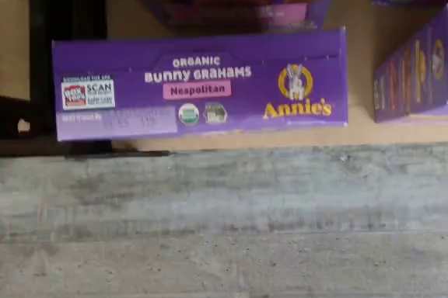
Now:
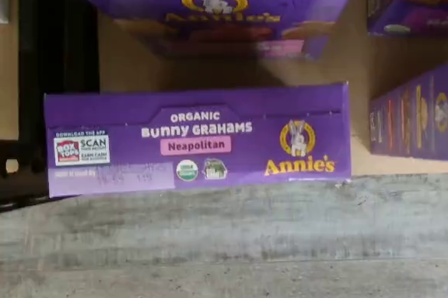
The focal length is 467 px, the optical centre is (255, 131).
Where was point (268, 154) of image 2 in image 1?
[267, 98]
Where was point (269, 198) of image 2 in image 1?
[275, 171]
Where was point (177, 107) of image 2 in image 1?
[179, 52]
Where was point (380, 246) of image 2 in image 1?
[386, 218]
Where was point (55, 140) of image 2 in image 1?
[63, 84]
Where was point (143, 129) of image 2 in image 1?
[146, 74]
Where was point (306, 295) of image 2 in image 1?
[311, 266]
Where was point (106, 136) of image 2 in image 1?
[111, 81]
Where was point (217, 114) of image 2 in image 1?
[217, 59]
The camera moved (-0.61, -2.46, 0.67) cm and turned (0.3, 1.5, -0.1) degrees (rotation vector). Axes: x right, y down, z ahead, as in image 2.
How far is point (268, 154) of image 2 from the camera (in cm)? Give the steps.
Same point in image 1: (267, 98)
Lens distortion: small
With the camera's turn undone = (267, 98) rotated by (-0.3, -1.5, 0.1) degrees = (255, 100)
Shift in y = 100 − 154 = -54 px
Pixels from centre = 100 − 131 = -31 px
Depth = (focal length × move down − pixels from centre × move ahead) ÷ shift = (467 × (-2.46) − (-31) × 0.67) ÷ (-54) = (-1148.82 − (-20.77)) ÷ (-54) = -1128.05 ÷ (-54) = 20.9 cm
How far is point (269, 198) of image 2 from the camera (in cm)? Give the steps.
Same point in image 1: (275, 171)
Lens distortion: small
With the camera's turn undone = (275, 171) rotated by (-0.3, -1.5, 0.1) degrees = (263, 173)
Shift in y = 173 − 198 = -25 px
Pixels from centre = 173 − 131 = 42 px
Depth = (focal length × move down − pixels from centre × move ahead) ÷ shift = (467 × (-2.46) − 42 × 0.67) ÷ (-25) = (-1148.82 − 28.14) ÷ (-25) = -1176.96 ÷ (-25) = 47.1 cm
